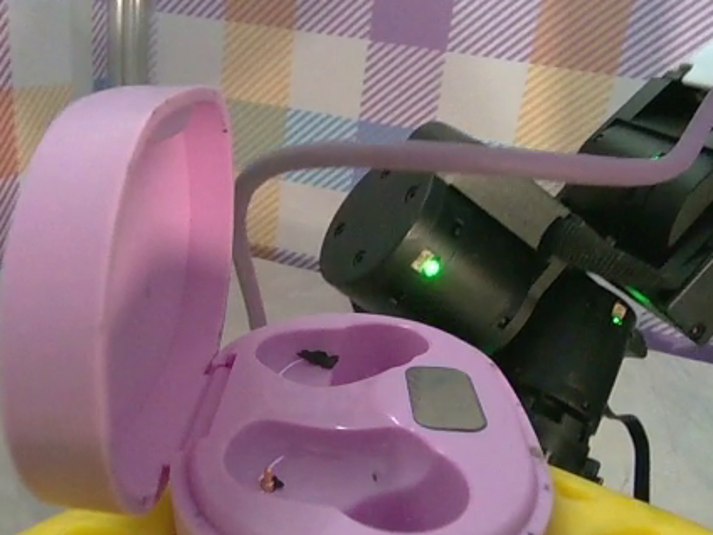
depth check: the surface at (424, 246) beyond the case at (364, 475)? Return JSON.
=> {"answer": true}
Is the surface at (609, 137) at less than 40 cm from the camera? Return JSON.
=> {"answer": true}
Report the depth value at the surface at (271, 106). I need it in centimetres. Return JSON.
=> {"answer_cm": 78.3}
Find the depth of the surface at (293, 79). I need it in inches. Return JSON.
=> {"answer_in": 30.1}
